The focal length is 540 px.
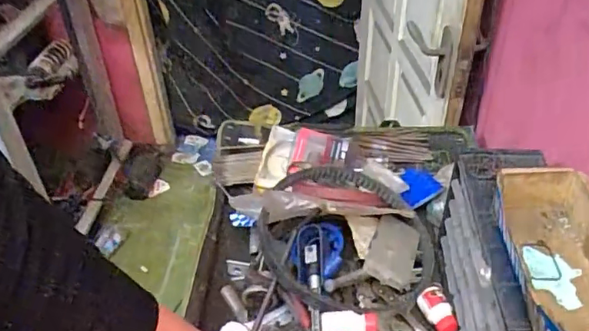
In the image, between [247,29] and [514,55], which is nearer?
[514,55]

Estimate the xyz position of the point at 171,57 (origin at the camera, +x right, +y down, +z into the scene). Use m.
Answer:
(-0.476, -0.419, 2.205)

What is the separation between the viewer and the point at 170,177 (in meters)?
2.180

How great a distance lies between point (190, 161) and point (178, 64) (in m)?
0.389

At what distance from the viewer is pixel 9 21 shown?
5.683ft

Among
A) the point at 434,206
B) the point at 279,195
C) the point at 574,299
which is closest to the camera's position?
the point at 574,299

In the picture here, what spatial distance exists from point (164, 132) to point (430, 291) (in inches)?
67.03

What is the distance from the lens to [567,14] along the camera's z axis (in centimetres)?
75.7

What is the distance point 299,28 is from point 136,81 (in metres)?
0.680

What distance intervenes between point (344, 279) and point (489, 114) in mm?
500

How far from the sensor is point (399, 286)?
71.2cm

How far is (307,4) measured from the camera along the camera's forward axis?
7.204 ft

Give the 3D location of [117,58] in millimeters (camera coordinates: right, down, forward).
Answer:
(-626, -379, 2035)

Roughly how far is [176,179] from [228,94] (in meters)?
0.440

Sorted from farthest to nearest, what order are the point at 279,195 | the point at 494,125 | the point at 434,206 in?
the point at 494,125, the point at 434,206, the point at 279,195

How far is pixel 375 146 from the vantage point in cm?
104.4

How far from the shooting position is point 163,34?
214.1 centimetres

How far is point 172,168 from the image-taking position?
2.197 meters

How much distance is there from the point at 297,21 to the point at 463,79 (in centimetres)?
131.0

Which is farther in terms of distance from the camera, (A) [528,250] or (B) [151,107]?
(B) [151,107]

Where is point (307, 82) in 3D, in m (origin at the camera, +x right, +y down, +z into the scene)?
(0.060, -0.343, 2.260)

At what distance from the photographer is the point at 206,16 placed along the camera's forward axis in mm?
2237

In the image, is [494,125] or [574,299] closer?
[574,299]
